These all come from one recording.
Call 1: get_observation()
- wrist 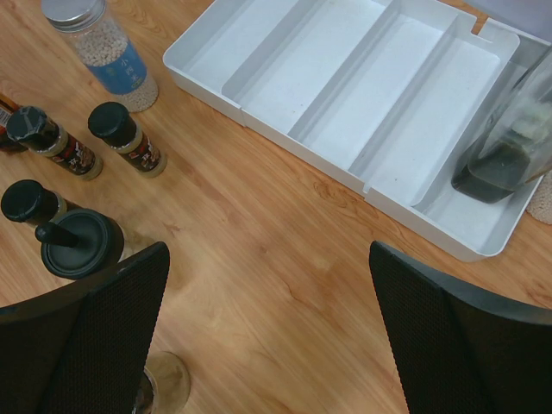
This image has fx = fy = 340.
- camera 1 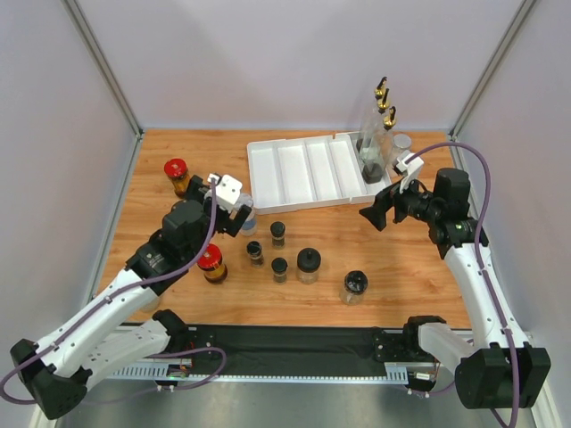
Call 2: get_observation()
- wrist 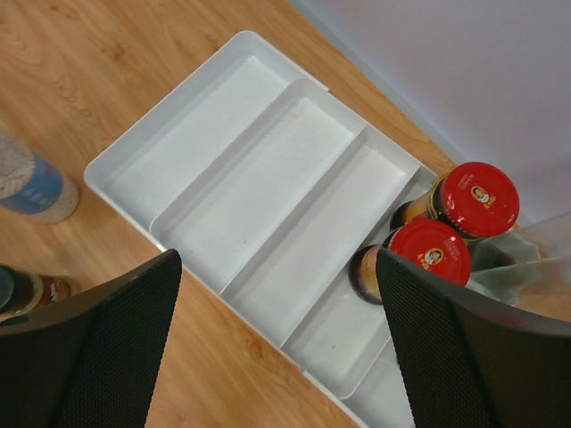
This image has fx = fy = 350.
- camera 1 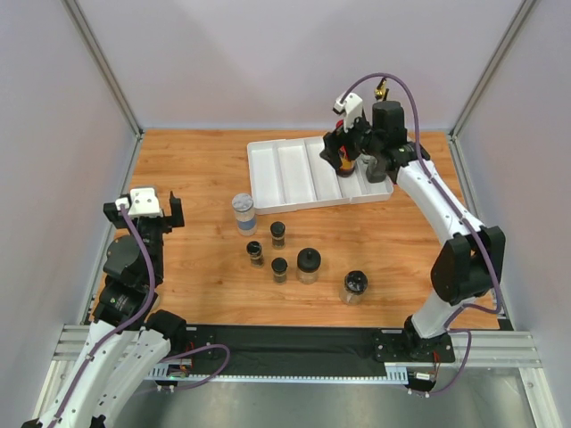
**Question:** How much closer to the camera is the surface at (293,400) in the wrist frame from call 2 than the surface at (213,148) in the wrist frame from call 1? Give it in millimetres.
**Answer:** 64 mm.

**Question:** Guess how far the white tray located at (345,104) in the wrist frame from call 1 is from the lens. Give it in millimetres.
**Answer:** 420 mm.

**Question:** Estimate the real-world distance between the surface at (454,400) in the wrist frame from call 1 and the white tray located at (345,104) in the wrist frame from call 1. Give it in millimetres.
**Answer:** 384 mm.

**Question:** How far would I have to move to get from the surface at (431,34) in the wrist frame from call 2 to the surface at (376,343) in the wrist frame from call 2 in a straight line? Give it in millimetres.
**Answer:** 351 mm.

